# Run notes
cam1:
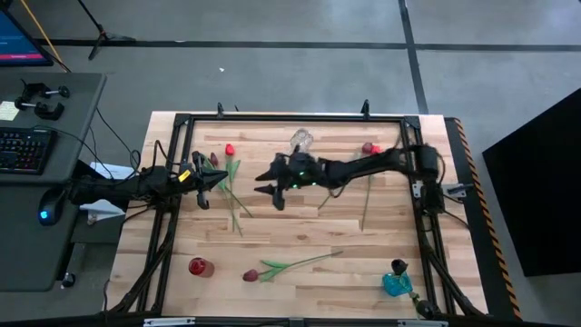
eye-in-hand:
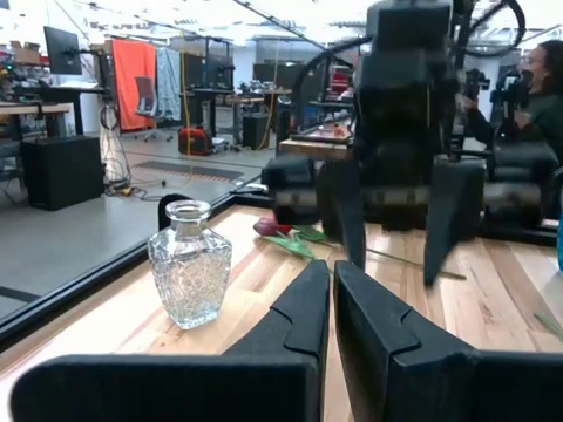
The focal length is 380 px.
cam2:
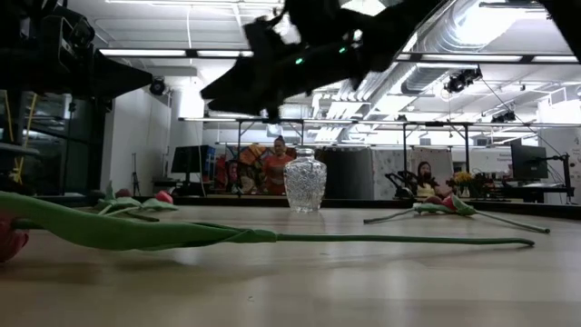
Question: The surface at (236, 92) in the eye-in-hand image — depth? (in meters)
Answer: Around 4.82 m.

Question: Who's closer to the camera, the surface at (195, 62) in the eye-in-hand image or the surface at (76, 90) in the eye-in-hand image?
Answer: The surface at (76, 90) in the eye-in-hand image.

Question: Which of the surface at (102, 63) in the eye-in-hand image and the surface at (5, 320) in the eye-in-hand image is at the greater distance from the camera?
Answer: The surface at (102, 63) in the eye-in-hand image.

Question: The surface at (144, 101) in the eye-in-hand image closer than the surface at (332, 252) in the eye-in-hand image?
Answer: Nope.

